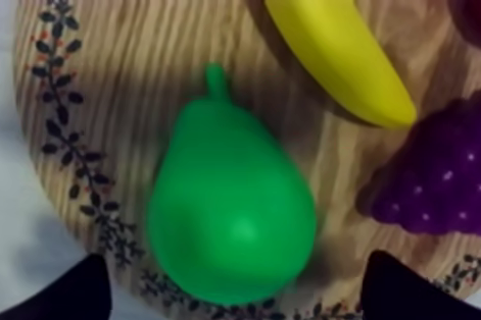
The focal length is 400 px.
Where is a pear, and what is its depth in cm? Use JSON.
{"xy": [231, 209], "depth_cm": 13.6}
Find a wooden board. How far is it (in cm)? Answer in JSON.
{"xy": [125, 62], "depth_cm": 16.9}
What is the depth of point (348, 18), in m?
0.140
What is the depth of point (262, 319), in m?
0.214
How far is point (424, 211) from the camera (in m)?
0.176
